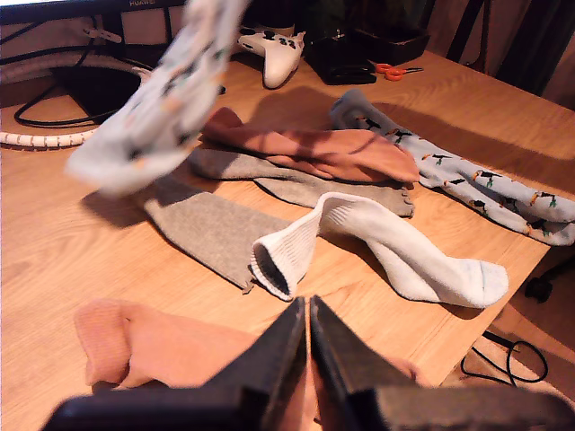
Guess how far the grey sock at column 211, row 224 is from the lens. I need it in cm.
36.7
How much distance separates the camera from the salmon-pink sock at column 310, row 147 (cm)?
44.1
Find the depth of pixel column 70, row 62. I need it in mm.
550
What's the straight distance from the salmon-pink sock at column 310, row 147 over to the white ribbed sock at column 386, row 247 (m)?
0.158
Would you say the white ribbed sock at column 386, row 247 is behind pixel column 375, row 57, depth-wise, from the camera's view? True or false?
False
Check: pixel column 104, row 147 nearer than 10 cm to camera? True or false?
False
